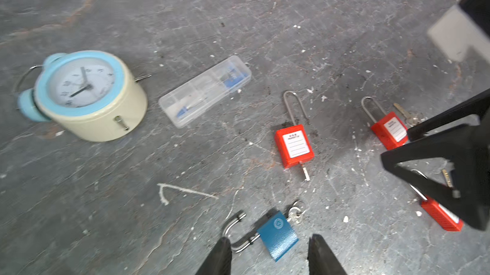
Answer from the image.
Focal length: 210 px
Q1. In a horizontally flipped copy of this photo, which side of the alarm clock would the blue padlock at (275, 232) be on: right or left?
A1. left

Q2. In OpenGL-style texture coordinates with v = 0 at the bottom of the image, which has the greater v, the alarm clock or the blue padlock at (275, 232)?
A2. the alarm clock

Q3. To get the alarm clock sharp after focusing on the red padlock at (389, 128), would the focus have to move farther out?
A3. no

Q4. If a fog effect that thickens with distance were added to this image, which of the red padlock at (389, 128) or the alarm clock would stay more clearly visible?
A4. the alarm clock

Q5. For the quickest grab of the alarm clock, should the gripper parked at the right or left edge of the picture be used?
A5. left

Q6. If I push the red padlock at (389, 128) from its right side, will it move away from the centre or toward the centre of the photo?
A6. toward the centre

